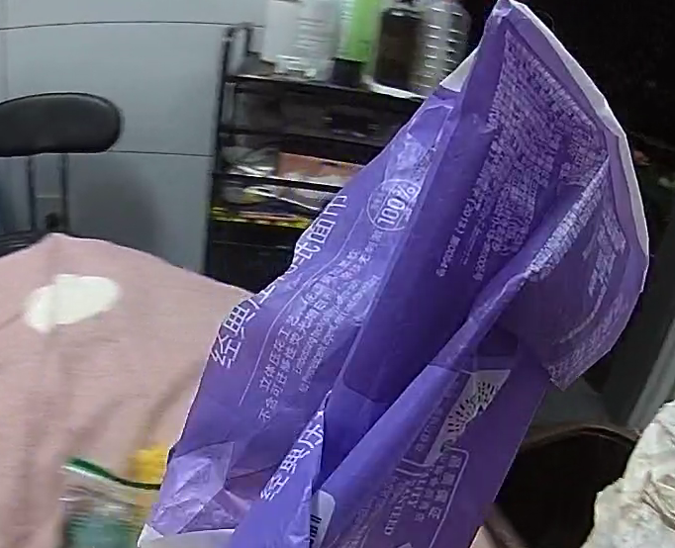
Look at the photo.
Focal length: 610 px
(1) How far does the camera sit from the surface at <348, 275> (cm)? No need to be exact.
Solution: Around 12cm.
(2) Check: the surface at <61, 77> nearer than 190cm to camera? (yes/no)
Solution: yes
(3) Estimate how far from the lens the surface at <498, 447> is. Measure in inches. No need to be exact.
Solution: I'd say 5in.
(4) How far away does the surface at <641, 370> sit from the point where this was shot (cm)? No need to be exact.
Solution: I'd estimate 161cm.
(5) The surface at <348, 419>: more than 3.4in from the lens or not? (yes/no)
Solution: yes
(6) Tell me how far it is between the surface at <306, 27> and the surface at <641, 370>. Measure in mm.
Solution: Looks like 1333mm.
